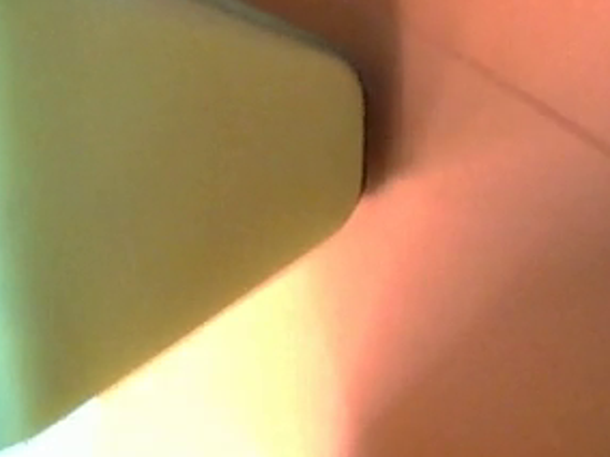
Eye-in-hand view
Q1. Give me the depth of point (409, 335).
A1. 0.084 m

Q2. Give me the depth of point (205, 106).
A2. 0.062 m

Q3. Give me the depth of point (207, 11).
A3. 0.065 m

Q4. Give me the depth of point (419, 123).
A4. 0.076 m

